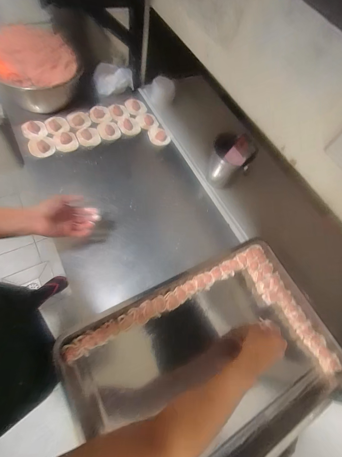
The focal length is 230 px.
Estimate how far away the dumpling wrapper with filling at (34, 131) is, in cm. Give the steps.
Opposite edges: (21, 130), (47, 130)
True size ~ 8.5 cm
Size in pixels = 47 - 21 = 26 px
Depth = focal length * true size / size in pixels = 230 * 8.5 / 26 = 75.2 cm
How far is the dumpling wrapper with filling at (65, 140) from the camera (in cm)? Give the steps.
Opposite edges: (53, 142), (78, 142)
True size ~ 8.2 cm
Size in pixels = 78 - 53 = 25 px
Depth = focal length * true size / size in pixels = 230 * 8.2 / 25 = 75.4 cm
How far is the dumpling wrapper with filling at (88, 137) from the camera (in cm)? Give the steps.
Opposite edges: (76, 137), (100, 137)
True size ~ 8.2 cm
Size in pixels = 100 - 76 = 24 px
Depth = focal length * true size / size in pixels = 230 * 8.2 / 24 = 78.6 cm
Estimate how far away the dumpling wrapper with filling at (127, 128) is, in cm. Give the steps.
Opposite edges: (118, 126), (140, 126)
True size ~ 8.0 cm
Size in pixels = 140 - 118 = 22 px
Depth = focal length * true size / size in pixels = 230 * 8.0 / 22 = 83.6 cm
